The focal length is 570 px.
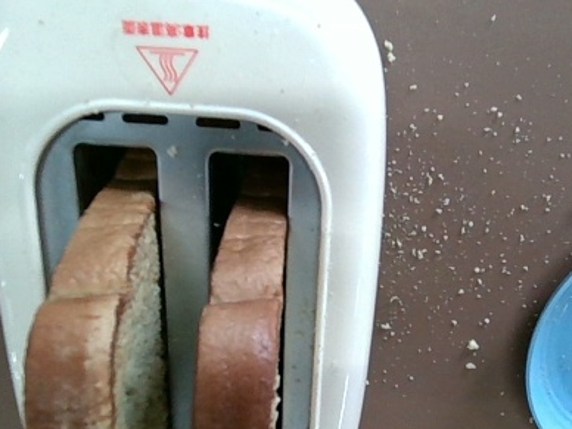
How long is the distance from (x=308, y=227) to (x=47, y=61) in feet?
0.29

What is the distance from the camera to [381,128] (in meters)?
0.19

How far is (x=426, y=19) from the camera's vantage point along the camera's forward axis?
1.048 ft

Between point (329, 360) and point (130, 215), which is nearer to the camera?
point (130, 215)

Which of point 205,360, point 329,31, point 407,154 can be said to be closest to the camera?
point 205,360

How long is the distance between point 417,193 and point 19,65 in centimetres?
22.9

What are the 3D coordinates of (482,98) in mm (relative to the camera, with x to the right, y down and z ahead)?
(114, -68, 328)

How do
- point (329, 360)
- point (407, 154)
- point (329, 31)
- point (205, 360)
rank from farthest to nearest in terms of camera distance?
point (407, 154), point (329, 360), point (329, 31), point (205, 360)

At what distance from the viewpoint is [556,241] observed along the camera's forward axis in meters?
0.35

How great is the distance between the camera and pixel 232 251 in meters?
0.17

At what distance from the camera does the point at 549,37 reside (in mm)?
317

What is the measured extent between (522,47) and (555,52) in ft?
0.06

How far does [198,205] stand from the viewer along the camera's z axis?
0.629 feet

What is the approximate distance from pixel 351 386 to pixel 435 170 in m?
0.17

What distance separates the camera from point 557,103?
326 millimetres

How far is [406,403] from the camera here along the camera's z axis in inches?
15.08

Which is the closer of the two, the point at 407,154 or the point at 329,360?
the point at 329,360

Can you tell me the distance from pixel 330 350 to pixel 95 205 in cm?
9.0

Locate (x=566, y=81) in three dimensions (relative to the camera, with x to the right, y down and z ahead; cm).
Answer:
(16.3, -7.8, 32.3)

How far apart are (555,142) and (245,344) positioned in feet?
0.89

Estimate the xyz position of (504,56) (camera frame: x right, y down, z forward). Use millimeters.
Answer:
(125, -90, 322)

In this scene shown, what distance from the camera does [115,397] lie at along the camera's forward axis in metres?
0.14

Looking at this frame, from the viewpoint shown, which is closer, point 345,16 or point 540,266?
point 345,16
